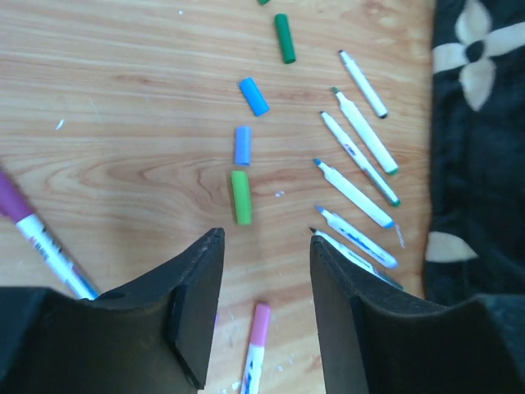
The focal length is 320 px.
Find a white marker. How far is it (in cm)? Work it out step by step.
Location: (347, 106)
Endpoints: (334, 88), (394, 172)
Span in pixels = sqrt((394 - 334)**2 + (172 - 88)**2) = 103 px
Actual span ~ 10.8 cm
Depth = focal length * actual span / span in pixels = 320 * 10.8 / 103 = 33.6 cm
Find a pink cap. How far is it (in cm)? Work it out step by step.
Location: (263, 311)
Endpoints: (257, 345), (264, 303)
Span in pixels = sqrt((264 - 257)**2 + (345 - 303)**2) = 43 px
Actual span ~ 3.1 cm
Depth = focal length * actual span / span in pixels = 320 * 3.1 / 43 = 23.1 cm
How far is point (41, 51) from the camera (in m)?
0.200
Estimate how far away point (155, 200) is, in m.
0.224
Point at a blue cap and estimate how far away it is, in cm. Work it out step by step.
Location: (250, 90)
Endpoints: (244, 79), (263, 113)
Span in pixels = sqrt((263 - 244)**2 + (113 - 79)**2) = 39 px
Actual span ~ 3.1 cm
Depth = focal length * actual span / span in pixels = 320 * 3.1 / 39 = 25.4 cm
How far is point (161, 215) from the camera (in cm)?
22.5
